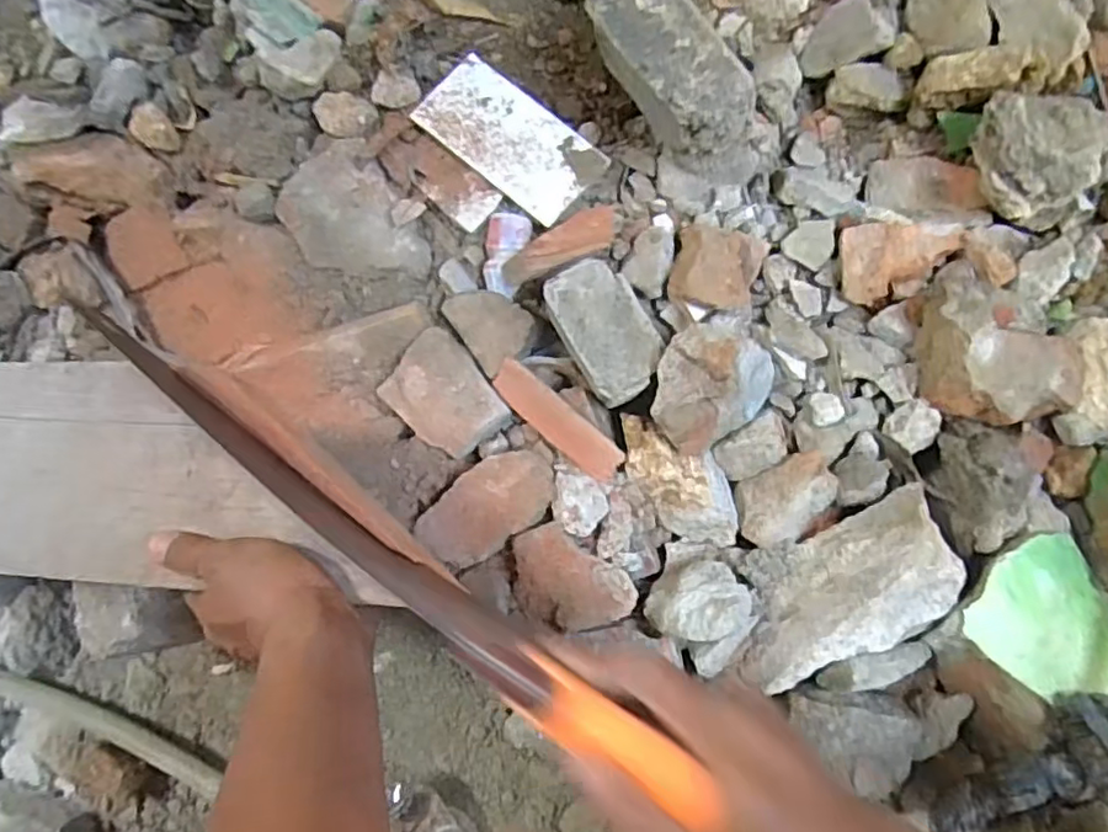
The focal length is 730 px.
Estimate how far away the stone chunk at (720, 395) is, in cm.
60.6
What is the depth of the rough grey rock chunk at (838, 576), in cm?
57.7
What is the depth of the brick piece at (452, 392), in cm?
63.4
